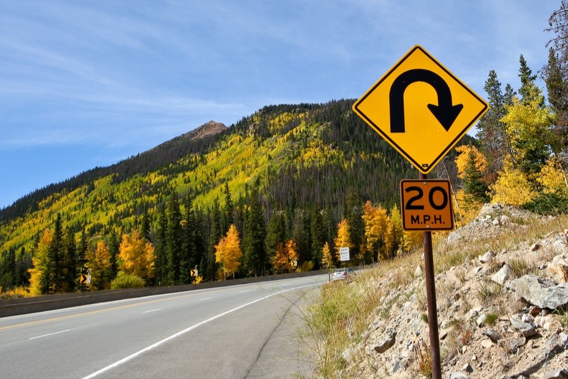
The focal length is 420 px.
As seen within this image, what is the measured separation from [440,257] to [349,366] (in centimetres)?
323

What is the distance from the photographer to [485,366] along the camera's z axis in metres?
3.84

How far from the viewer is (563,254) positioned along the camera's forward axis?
499 centimetres

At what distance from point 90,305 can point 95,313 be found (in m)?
9.02

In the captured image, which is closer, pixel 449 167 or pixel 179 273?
pixel 449 167

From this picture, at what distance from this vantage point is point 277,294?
2609 centimetres

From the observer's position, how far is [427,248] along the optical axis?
11.3 feet

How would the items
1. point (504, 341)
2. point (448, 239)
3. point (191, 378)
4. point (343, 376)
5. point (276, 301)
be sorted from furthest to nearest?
point (276, 301)
point (448, 239)
point (191, 378)
point (343, 376)
point (504, 341)

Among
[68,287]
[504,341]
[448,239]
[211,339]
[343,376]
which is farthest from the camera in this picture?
[68,287]

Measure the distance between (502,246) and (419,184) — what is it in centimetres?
397

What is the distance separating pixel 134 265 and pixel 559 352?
7271 cm

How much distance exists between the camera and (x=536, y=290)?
4.20 m

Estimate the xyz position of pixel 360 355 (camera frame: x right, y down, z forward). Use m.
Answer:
(1.07, 2.34, 5.86)

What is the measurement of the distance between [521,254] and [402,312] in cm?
183

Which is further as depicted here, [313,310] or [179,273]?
[179,273]

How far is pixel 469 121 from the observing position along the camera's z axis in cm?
391

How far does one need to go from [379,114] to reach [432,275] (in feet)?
5.14

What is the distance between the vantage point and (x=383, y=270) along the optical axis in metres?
11.2

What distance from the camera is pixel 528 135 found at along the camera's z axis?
29899 millimetres

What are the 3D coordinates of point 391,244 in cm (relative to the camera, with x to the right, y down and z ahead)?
(1992, 1014, 7736)

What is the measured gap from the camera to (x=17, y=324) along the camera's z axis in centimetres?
1601

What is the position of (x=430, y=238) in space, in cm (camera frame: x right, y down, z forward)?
(118, 40, 339)

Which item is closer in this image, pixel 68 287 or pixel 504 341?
pixel 504 341
